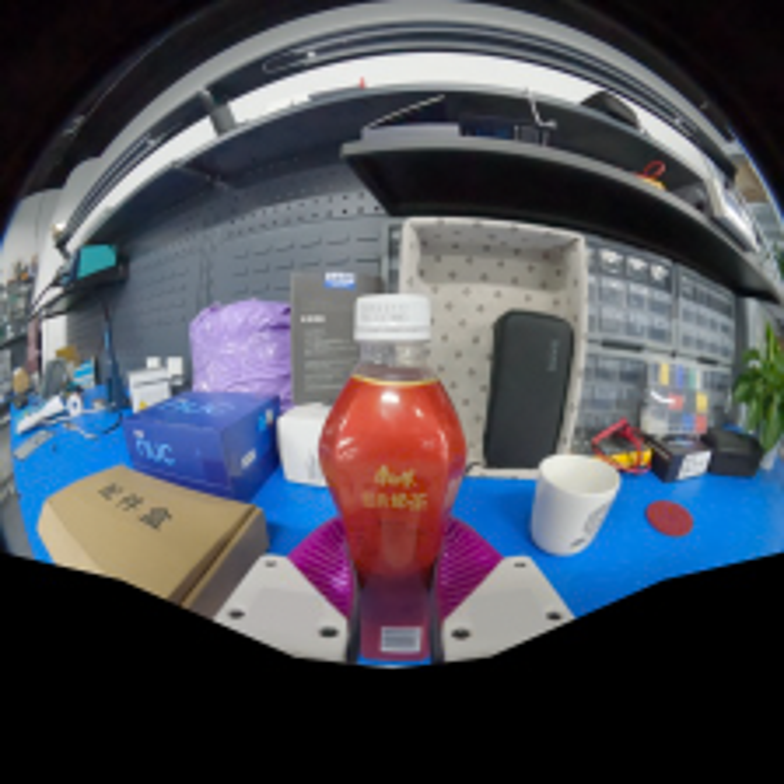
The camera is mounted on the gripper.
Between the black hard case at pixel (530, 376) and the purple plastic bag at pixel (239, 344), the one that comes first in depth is the black hard case.
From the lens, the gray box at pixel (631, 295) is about 390 mm away.
